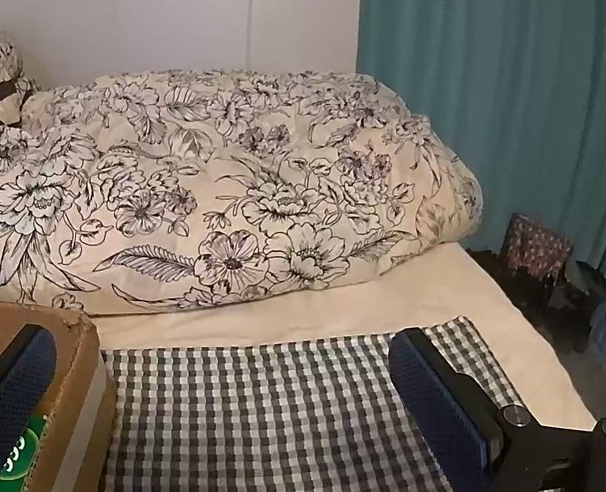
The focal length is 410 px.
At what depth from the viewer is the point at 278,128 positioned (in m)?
0.74

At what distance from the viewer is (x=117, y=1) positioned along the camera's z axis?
92.4 centimetres

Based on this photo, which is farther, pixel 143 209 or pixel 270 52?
pixel 270 52

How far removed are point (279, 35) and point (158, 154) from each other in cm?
67.7

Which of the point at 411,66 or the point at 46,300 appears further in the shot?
the point at 411,66

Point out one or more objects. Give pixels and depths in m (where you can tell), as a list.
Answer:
- green packet (17,454)
- rolled floral duvet (210,191): 0.584 m
- teal curtain (532,27): 1.250 m
- cardboard box (68,427): 0.244 m

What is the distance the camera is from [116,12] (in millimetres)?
939

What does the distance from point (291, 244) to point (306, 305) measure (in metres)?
0.10

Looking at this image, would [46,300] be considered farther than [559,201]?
No

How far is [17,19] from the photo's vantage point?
0.86 m

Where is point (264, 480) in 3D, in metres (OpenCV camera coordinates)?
(-0.028, 0.237, 0.361)

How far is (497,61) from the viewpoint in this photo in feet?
4.25

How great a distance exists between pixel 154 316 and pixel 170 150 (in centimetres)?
28.7

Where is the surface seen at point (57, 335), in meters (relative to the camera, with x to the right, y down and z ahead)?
(-0.226, 0.090, 0.327)

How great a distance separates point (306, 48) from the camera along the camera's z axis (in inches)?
44.07

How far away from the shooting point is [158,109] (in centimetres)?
67.3

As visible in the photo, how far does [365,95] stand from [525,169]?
1164 mm

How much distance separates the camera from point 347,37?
1.12 meters
